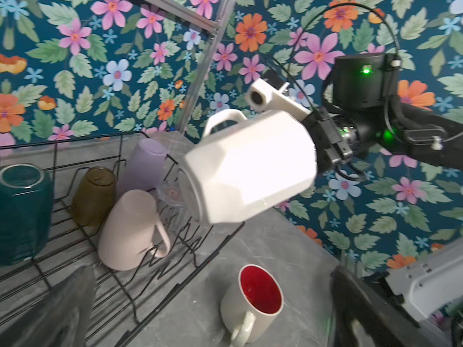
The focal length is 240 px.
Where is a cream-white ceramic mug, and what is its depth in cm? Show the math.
Pixel: (126, 237)
Edge pixels: (98, 241), (160, 219)
Apparent span = √((160 - 98)² + (241 - 219)²) = 66 px
Actual span ≈ 10.2 cm
Depth = focal length · actual span / apparent span = 240 · 10.2 / 66 = 37.1 cm
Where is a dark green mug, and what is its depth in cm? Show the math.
Pixel: (14, 215)
Edge pixels: (3, 166), (24, 259)
Apparent span = √((24 - 3)² + (259 - 166)²) = 95 px
Actual span ≈ 12.9 cm
Depth = focal length · actual span / apparent span = 240 · 12.9 / 95 = 32.6 cm
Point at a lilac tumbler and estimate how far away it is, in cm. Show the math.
Pixel: (142, 174)
Edge pixels: (126, 165), (162, 180)
Apparent span = √((162 - 126)² + (180 - 165)²) = 39 px
Actual span ≈ 7.5 cm
Depth = focal length · actual span / apparent span = 240 · 7.5 / 39 = 46.2 cm
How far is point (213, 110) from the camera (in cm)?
95.6
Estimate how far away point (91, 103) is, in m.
0.660
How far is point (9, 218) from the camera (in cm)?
30.1
